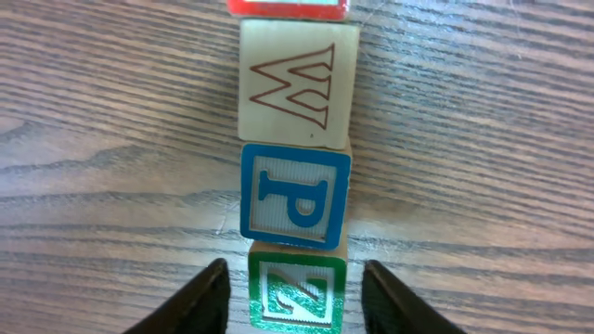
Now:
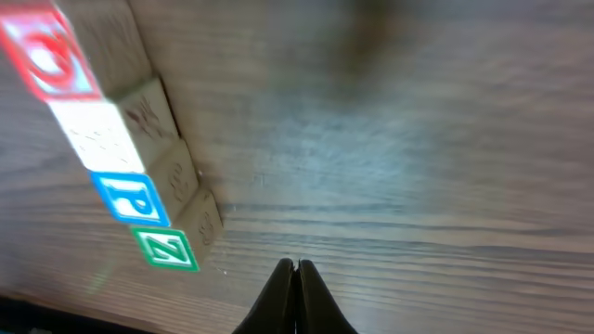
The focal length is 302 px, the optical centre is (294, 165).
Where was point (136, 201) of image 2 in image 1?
[300, 202]
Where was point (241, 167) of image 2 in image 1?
[413, 182]
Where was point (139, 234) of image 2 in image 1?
[259, 264]
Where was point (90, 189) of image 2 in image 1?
[151, 203]
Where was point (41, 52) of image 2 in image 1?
out of view
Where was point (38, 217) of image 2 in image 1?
[36, 245]
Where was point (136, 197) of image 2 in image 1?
[305, 193]
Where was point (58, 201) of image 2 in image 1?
[85, 220]
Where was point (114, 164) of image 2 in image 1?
[298, 132]
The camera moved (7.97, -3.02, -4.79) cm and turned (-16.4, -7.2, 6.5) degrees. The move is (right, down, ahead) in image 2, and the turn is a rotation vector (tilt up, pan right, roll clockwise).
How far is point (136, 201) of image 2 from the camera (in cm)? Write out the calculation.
In image 1: (300, 202)
Lens distortion: small
With the camera's turn undone = (300, 202) rotated by (16.4, 7.2, -6.5) degrees = (338, 112)
Shift in x = 338 - 136 = 202 px
Pixels from centre = 338 - 294 = 44 px
Depth = (focal length × move right - pixels from centre × move ahead) / shift = (302 × 7.97 - 44 × (-4.79)) / 202 = (2406.94 - (-210.76)) / 202 = 2617.7 / 202 = 13.0 cm
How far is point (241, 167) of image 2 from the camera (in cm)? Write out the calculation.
In image 1: (413, 182)
Lens distortion: small
With the camera's turn undone = (413, 182) rotated by (16.4, 7.2, -6.5) degrees = (461, 75)
Shift in x = 461 - 241 = 220 px
Pixels from centre = 461 - 294 = 167 px
Depth = (focal length × move right - pixels from centre × move ahead) / shift = (302 × 7.97 - 167 × (-4.79)) / 220 = (2406.94 - (-799.93)) / 220 = 3206.87 / 220 = 14.6 cm
